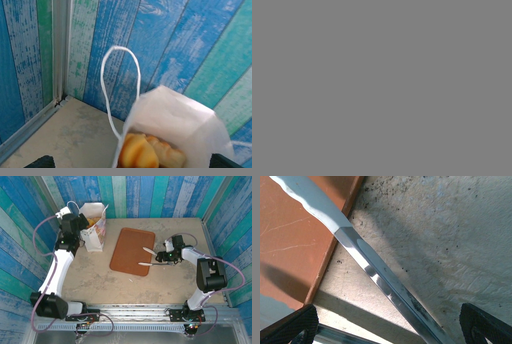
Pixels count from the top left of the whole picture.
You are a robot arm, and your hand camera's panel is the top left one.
The side offset from the fingertips to the bag near (x=195, y=126) works out to 13 cm right.
Horizontally, the yellow roll near (x=138, y=152) is offset from the gripper to the right.
The distance from the fingertips to the tan loaf near (x=168, y=158) is 25 cm.
From the viewpoint of this photo, the bag near (x=195, y=126) is 33 cm away.
